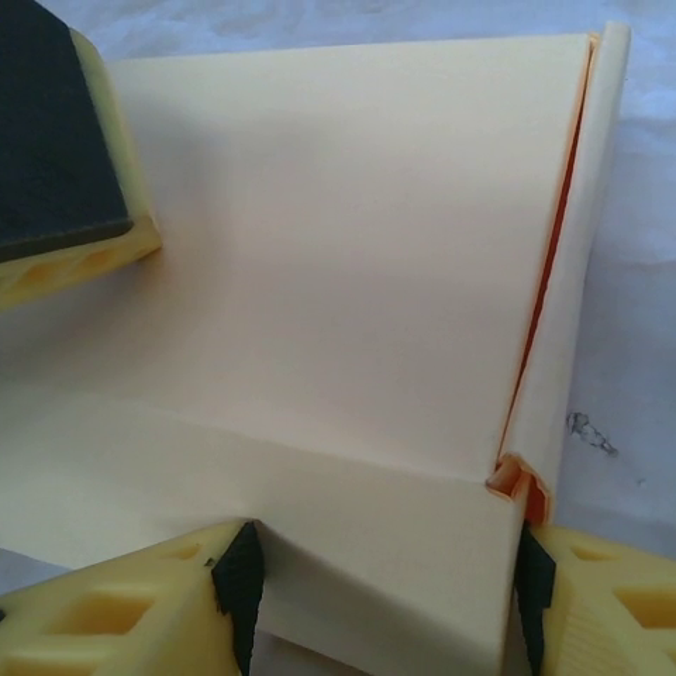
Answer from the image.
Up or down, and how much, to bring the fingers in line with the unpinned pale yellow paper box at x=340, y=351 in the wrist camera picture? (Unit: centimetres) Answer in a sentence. In the end effector frame, the vertical misalignment between the approach axis and the unpinned pale yellow paper box is 3.1 cm up.
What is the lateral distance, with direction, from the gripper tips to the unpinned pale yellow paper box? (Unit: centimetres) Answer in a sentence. The left/right gap between the gripper fingers and the unpinned pale yellow paper box measures 0.8 cm left.
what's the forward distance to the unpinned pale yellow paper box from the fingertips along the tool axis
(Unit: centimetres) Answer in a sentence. Looking down the gripper's axis, the fingertips are behind the unpinned pale yellow paper box by 1.3 cm.
